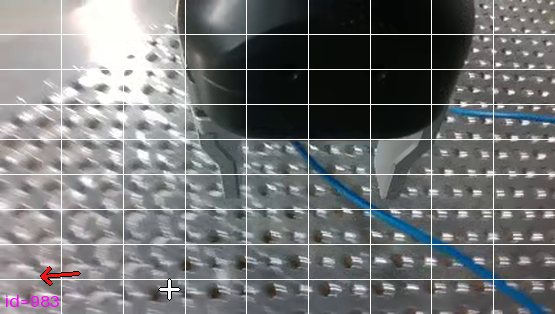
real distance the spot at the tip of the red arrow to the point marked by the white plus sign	61 millimeters
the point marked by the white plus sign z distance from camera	196 millimeters
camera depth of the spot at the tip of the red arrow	192 millimeters
